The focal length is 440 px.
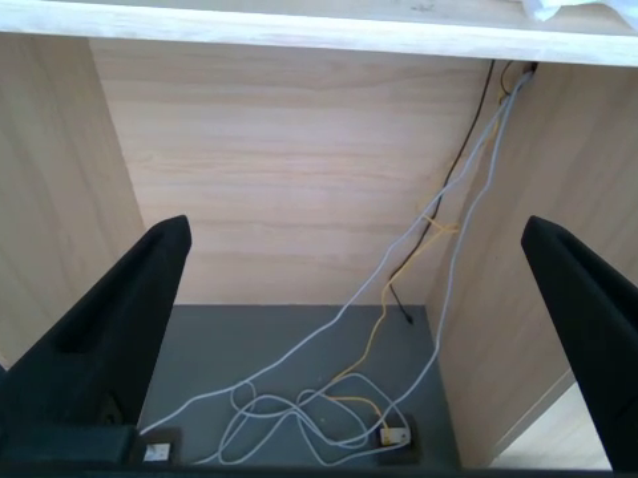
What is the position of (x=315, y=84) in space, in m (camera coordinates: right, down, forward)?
(-0.006, -0.274, 0.803)

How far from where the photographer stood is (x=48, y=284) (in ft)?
2.09

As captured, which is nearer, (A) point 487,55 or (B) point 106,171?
(A) point 487,55

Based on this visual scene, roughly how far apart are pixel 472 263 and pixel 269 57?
1.884 feet

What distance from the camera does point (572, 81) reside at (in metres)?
0.64

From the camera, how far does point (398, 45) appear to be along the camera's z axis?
26.6 centimetres

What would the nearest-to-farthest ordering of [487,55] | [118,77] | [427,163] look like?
[487,55], [118,77], [427,163]

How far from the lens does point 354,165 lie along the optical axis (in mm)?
921

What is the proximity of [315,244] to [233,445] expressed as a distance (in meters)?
0.49

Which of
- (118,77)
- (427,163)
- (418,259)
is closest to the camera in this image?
(118,77)

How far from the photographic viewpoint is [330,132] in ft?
2.85

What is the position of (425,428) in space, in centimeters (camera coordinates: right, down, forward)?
(24.9, 44.3, 103.1)

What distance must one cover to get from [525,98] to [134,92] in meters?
0.68

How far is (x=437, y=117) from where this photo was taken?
0.85 m

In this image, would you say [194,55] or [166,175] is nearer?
[194,55]

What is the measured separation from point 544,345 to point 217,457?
28.00 inches

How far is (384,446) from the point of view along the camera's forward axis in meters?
1.00

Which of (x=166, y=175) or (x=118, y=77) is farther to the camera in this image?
(x=166, y=175)

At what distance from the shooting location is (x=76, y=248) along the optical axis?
0.71 m

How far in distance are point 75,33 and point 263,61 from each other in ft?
1.79

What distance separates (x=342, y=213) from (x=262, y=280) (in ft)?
0.99

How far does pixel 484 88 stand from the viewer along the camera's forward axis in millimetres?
805

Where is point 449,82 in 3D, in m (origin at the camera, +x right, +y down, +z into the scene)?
(0.234, -0.278, 0.803)
